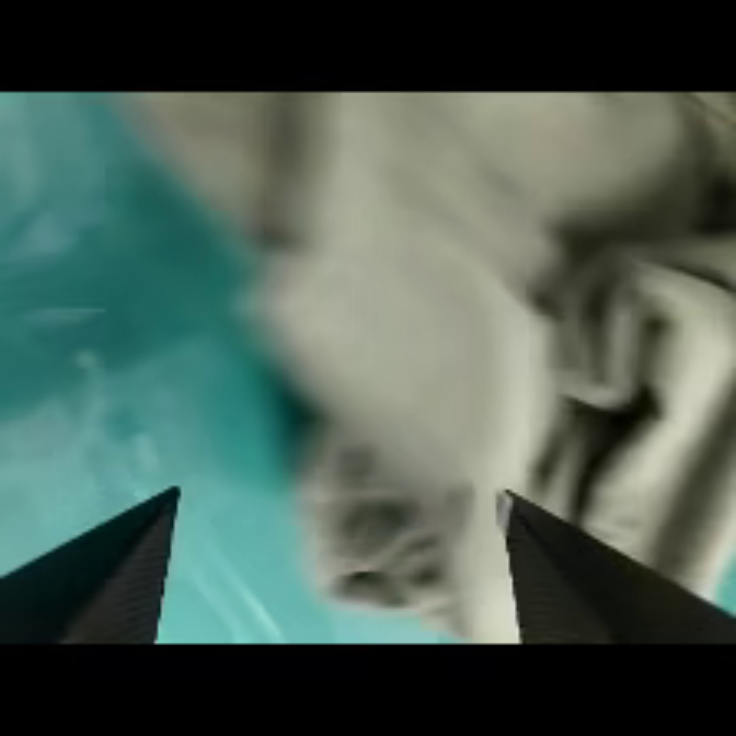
**depth from camera for the point at (103, 146)
I need it in inches.**
6.8 in

**As seen in the photo, which lies farther from the camera: the point at (188, 586) or the point at (34, 464)?**
The point at (188, 586)

**Less than 3 in from the camera: is that where the point at (264, 257) is?**
Nope

